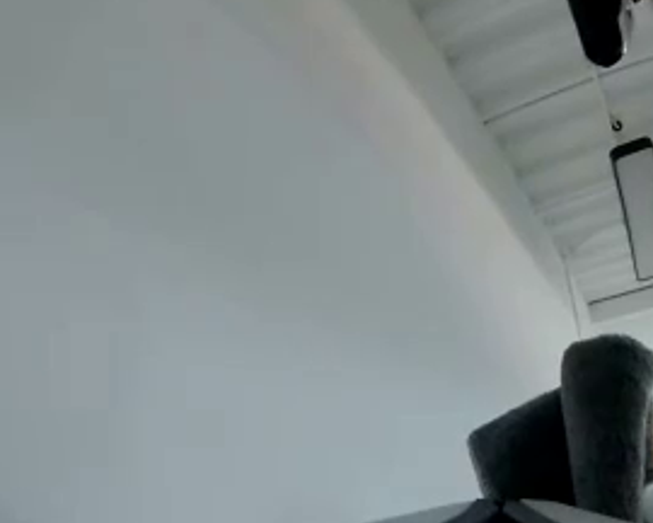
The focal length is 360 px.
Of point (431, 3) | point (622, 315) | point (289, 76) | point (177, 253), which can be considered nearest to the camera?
point (177, 253)

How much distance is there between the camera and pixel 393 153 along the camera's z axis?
2.508 ft

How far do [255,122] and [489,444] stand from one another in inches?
19.22

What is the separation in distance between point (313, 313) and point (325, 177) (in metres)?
0.22

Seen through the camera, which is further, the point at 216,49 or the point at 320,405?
the point at 216,49

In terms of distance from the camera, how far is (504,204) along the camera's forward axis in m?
1.33

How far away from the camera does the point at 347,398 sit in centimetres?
46.2

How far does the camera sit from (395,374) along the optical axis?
0.54 m

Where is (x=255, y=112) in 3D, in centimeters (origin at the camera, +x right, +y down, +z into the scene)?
(-10.2, -19.6, 51.8)

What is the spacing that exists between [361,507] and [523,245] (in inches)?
51.77

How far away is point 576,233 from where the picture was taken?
1934mm

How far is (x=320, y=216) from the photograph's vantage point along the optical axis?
546 mm

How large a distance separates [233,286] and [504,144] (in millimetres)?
1572

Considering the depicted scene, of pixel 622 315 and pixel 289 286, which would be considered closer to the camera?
pixel 289 286

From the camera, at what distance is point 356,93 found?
0.73 meters

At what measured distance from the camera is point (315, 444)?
0.40 metres

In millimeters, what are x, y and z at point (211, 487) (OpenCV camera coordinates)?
(-118, 194, 315)

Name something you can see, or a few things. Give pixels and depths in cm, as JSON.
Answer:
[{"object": "cloth", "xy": [610, 417], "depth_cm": 8.5}]
